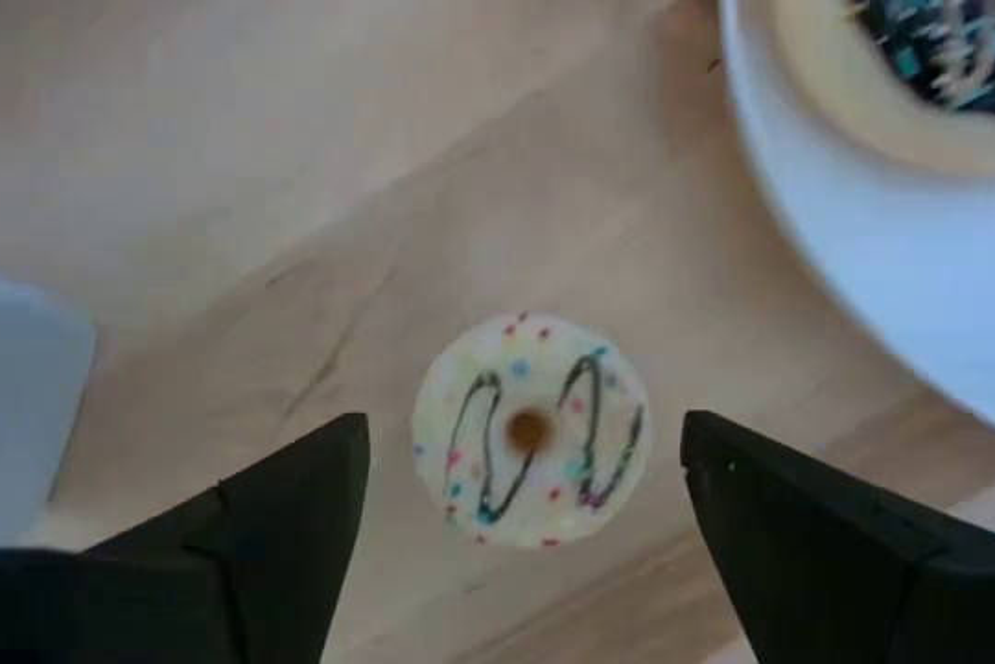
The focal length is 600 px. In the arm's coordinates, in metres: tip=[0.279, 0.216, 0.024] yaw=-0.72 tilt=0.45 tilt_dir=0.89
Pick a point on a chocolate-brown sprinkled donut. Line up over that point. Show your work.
Chocolate-brown sprinkled donut: at (940, 67)
Where the gripper would land: (527, 440)
Gap right in the picture ~ 0.071 m
Gap up in the picture ~ 0.065 m
Picture right, in the arm's axes = (cos(yaw), sin(yaw)) = (cos(-0.72), sin(-0.72)) = (0.752, -0.659)
Picture up, in the arm's axes = (-sin(yaw), cos(yaw)) = (0.659, 0.752)
Move = gap right * picture right + gap up * picture up = 0.071 * (0.752, -0.659) + 0.065 * (0.659, 0.752) = (0.096, 0.002) m
Target = tip + move = (0.279, 0.216) + (0.096, 0.002) = (0.375, 0.218) m
Distance to move = sqrt(0.096**2 + 0.002**2) = 0.096 m
Already lined up (within 0.02 m)? 0.096 >= 0.02, so no
